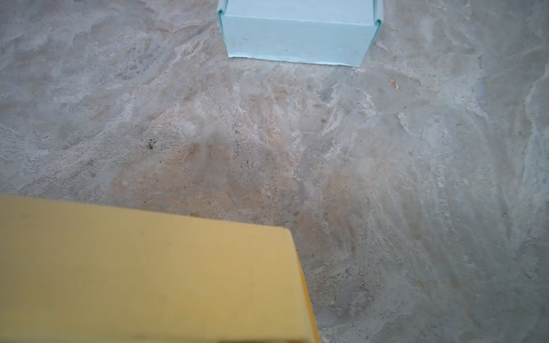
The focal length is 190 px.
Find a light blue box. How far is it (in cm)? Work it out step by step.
Pixel: (307, 31)
Endpoints: (222, 33), (378, 33)
Size in the image = 378 - 222 = 156 px
True size ~ 15.3 cm
Distance = focal length * true size / size in the image = 190 * 15.3 / 156 = 18.6 cm
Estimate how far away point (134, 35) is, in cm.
23.8
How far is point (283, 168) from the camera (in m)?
0.19
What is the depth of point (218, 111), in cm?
20.6
